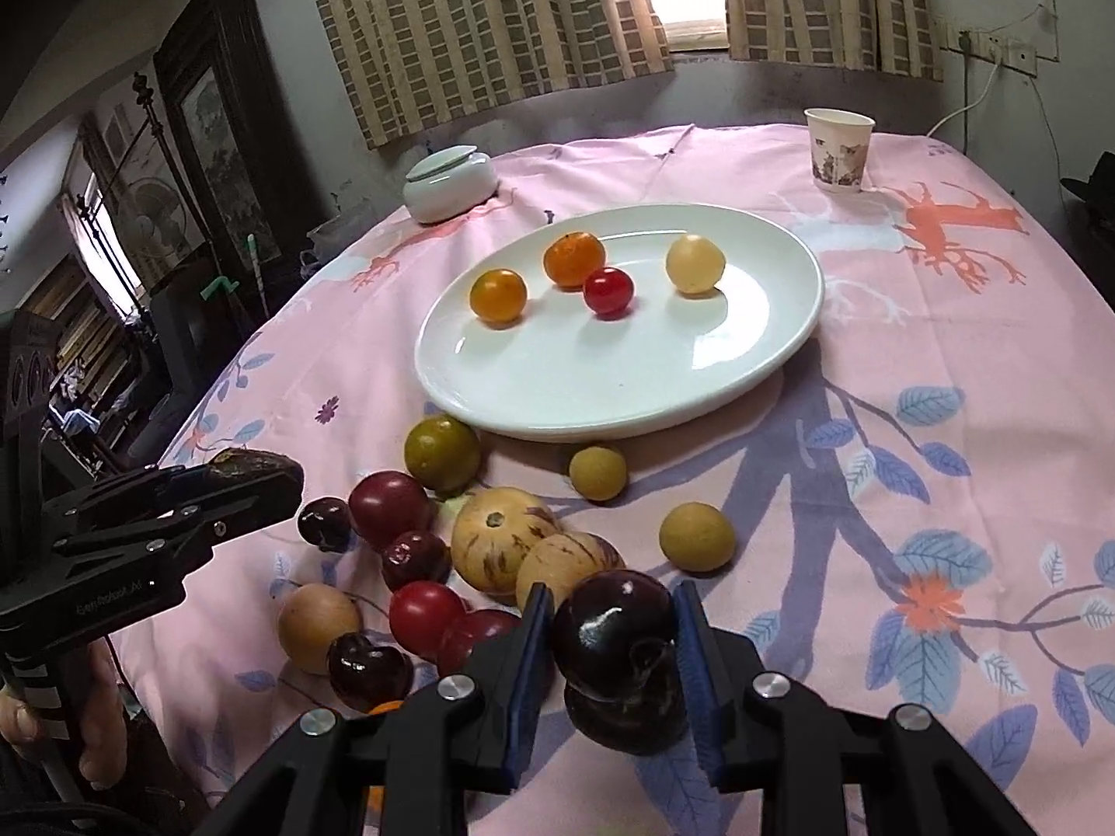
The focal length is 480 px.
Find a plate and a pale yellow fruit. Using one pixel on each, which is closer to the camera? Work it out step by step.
Plate: pixel (567, 373), depth ≈ 27.1 cm
Pale yellow fruit: pixel (697, 538), depth ≈ 17.4 cm
Comparison: 17.4 < 27.1
Closer: pale yellow fruit
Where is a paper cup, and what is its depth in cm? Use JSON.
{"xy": [839, 134], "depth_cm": 33.5}
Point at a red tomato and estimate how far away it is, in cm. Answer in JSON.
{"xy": [420, 611], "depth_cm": 17.1}
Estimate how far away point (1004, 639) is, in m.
0.13
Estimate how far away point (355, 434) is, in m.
0.29
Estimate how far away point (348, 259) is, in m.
0.55
